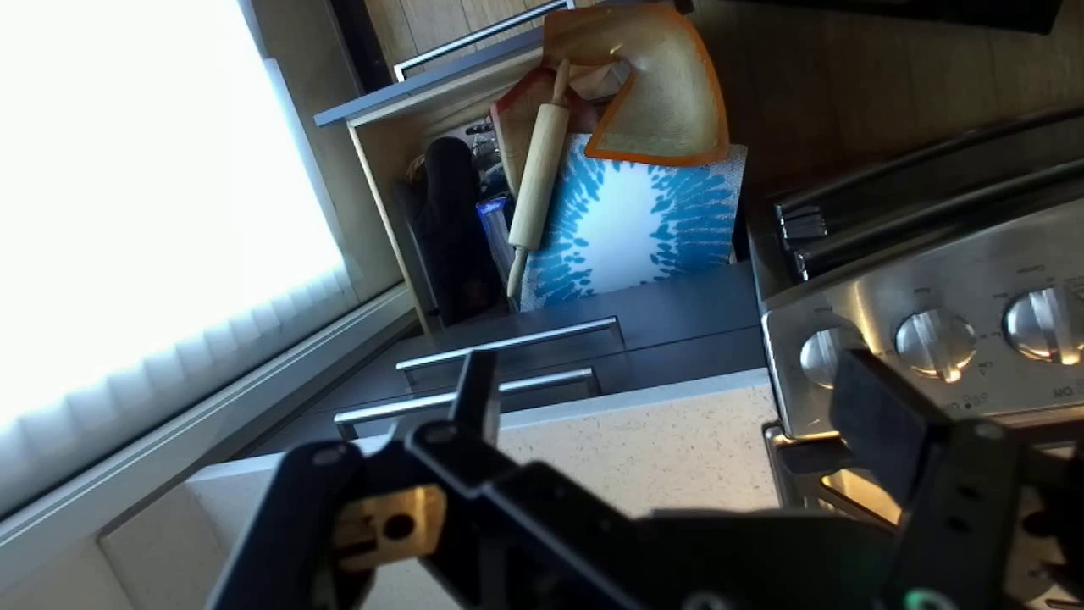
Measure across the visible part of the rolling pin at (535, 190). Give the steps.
True size ≈ 46.9 cm
Edge pixels: (509, 302), (567, 60)
Size in pixels = √((567 - 509)² + (302 - 60)²) = 249 px
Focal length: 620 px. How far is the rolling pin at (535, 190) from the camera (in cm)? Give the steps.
Distance = focal length · true size / size in pixels = 620 · 46.9 / 249 = 116.8 cm
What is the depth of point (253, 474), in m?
0.72
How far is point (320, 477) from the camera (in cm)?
10.2
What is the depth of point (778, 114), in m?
1.24
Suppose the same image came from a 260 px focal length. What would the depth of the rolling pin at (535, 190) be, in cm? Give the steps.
Distance = focal length · true size / size in pixels = 260 · 46.9 / 249 = 49.0 cm
